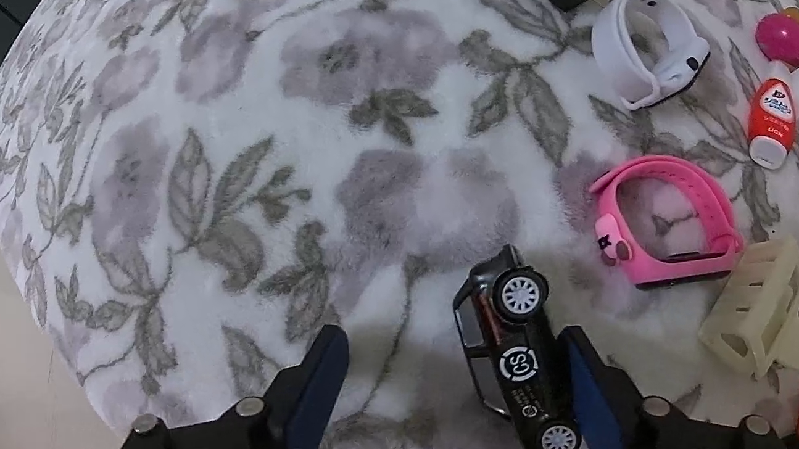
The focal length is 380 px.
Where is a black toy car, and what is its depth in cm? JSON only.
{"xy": [503, 327], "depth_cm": 9.6}
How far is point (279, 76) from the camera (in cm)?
14.3
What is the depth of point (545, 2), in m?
0.152
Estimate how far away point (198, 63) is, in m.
0.146
